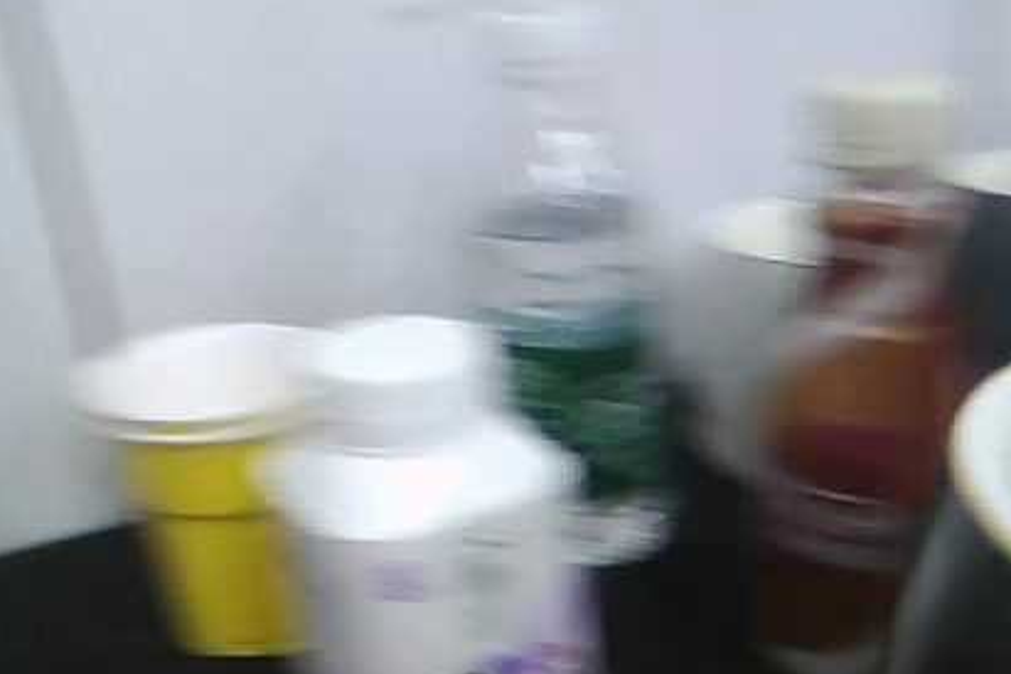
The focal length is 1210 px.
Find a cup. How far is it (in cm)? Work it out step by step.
Location: (193, 404)
Edges: (191, 328), (191, 650)
Span in the image = 650 - 328 = 322 px
Real span ≈ 9.9 cm
Distance from the camera = focal length * real span / span in the image = 1210 * 9.9 / 322 = 37.2 cm
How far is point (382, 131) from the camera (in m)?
0.431
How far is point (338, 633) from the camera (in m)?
0.257
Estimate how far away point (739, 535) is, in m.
0.411
